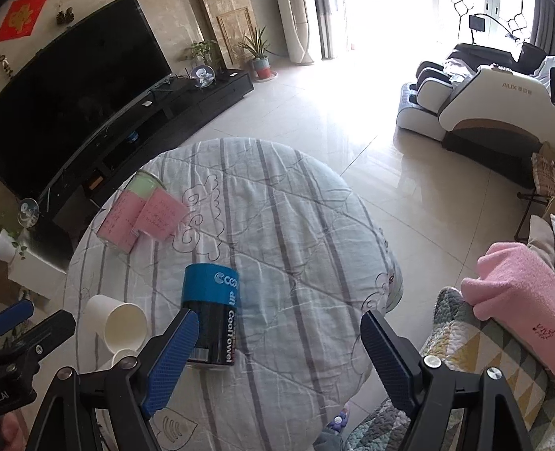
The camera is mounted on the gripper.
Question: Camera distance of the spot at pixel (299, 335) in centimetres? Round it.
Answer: 25 cm

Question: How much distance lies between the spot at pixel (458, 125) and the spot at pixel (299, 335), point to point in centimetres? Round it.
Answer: 154 cm

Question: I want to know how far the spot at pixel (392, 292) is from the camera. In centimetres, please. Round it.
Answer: 35 cm

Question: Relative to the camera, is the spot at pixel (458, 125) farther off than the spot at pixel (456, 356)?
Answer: yes

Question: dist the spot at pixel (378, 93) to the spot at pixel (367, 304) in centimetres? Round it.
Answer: 206 cm

